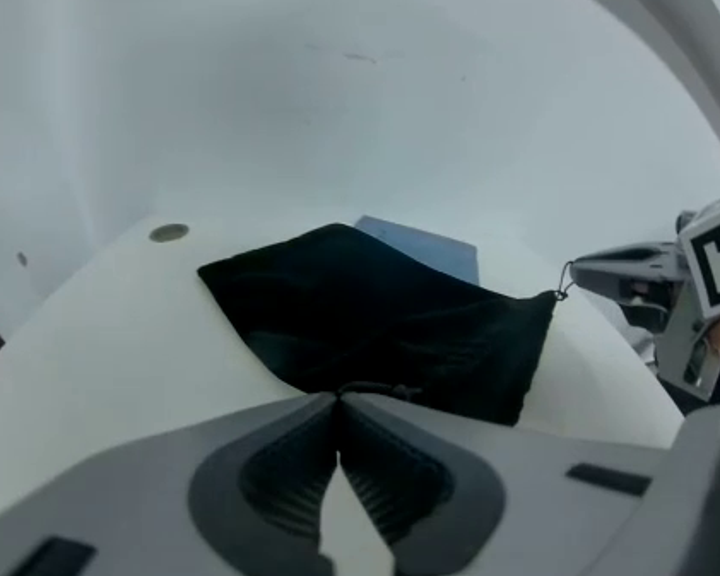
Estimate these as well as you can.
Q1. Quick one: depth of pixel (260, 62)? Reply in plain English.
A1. The camera is 288 mm from pixel (260, 62).

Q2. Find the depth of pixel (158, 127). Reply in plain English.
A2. That's 314 mm.

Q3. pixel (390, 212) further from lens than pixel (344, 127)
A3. yep

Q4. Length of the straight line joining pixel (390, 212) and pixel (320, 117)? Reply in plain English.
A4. It's about 207 mm.

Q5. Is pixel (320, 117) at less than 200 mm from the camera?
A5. nope

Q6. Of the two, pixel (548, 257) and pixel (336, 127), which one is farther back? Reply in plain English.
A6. Pixel (548, 257) is deeper.

